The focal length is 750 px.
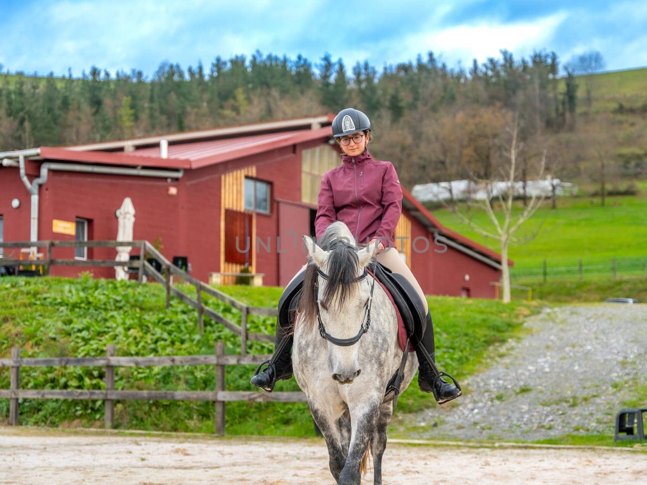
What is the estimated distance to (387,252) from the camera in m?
6.65

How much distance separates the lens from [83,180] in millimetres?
22912

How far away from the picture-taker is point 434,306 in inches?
902

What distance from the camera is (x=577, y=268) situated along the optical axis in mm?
48529

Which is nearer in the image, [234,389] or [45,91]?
[234,389]

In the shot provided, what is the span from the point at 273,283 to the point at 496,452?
17552 millimetres

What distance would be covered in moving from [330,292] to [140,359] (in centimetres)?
880

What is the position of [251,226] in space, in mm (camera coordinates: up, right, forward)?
(570, -2539, 26811)

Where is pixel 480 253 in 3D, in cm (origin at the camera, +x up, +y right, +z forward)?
(-53, 793, 3793)

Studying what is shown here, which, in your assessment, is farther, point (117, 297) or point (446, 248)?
point (446, 248)

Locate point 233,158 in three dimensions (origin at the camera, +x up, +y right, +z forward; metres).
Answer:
(2.86, -3.08, 25.92)

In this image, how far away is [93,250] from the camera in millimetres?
23267

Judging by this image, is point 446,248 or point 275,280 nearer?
point 275,280

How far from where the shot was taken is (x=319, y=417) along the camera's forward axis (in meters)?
5.48

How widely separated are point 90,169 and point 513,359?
528 inches

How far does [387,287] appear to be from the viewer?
6.06m

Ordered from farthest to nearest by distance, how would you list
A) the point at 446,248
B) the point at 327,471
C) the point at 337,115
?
the point at 446,248 > the point at 327,471 > the point at 337,115

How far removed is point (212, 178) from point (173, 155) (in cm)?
313

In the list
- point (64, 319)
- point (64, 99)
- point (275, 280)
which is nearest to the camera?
point (64, 319)

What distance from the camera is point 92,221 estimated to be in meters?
23.3

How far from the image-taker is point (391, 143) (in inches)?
2896

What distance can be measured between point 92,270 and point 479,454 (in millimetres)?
15298

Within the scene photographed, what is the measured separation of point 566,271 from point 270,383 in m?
43.6
